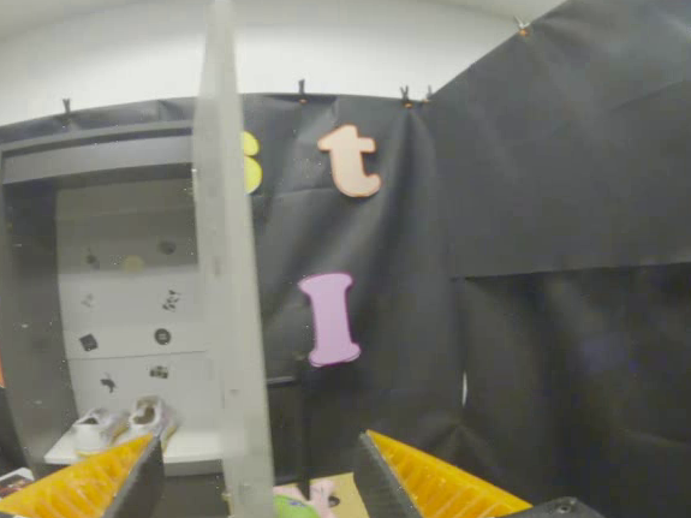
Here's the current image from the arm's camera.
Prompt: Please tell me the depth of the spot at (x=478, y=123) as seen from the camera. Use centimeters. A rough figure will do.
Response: 134 cm

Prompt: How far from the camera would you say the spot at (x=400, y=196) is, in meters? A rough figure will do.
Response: 1.54 m

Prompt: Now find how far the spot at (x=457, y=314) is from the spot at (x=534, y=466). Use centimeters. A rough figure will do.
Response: 73 cm

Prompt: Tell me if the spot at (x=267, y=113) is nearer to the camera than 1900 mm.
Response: yes

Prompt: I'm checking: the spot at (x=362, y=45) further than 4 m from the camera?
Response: no

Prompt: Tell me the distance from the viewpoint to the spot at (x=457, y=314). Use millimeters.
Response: 1489 mm

